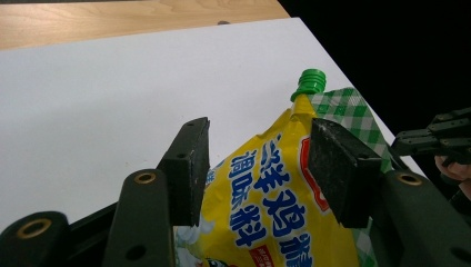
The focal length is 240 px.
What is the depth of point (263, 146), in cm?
15.9
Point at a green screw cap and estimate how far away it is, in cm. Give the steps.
Location: (311, 83)
Endpoints: (303, 72), (309, 93)
Size in the image = sqrt((309 - 303)^2 + (93 - 72)^2) = 22 px
Physical size: about 1.3 cm
Depth = focal length * physical size / size in the image = 240 * 1.3 / 22 = 14.2 cm
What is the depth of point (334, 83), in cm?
53.3
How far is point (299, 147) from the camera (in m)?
0.128
